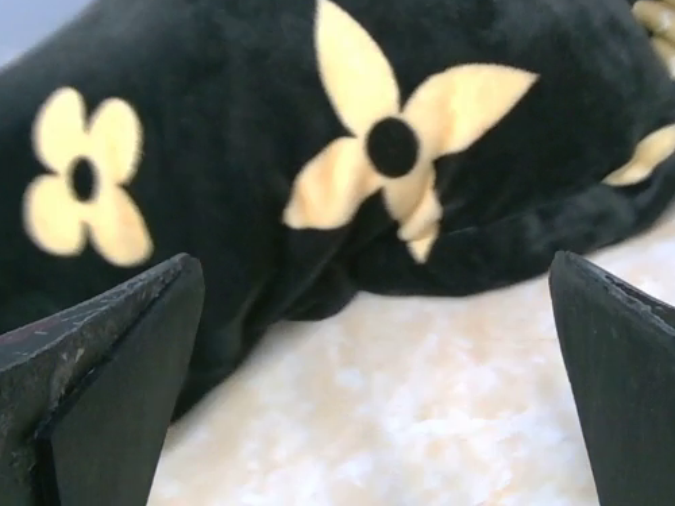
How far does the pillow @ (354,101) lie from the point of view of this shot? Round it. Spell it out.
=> thirty-two centimetres
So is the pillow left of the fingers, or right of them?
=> left
